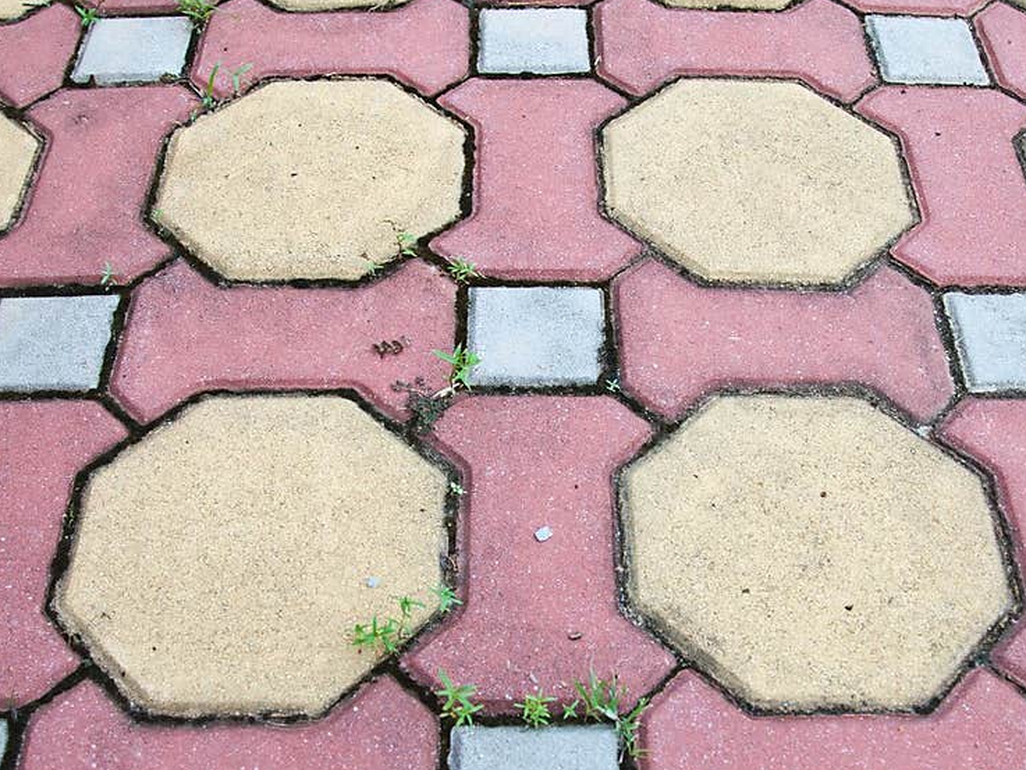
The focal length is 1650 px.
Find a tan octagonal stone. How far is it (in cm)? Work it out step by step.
Pixel: (248, 554)
Edges: (70, 632), (435, 465)
Apparent size = √((435 − 70)² + (632 − 465)²) = 401 px
Physical size ≈ 20.3 cm
Distance = focal length × physical size ÷ apparent size = 1650 × 20.3 ÷ 401 = 83.5 cm
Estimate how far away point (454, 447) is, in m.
0.873
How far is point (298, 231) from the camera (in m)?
0.978
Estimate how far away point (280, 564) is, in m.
0.830
